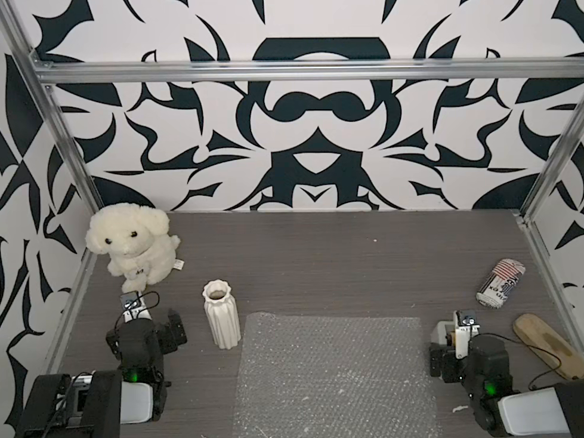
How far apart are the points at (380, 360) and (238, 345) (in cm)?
30.4
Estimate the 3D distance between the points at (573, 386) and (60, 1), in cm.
104.4
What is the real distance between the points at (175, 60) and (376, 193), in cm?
59.6
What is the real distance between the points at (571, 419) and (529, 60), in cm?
77.4
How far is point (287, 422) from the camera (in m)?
0.873
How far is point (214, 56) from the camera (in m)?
0.941
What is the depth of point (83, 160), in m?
1.134
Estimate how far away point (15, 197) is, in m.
0.910
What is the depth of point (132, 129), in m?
1.069
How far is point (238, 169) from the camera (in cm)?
116.6
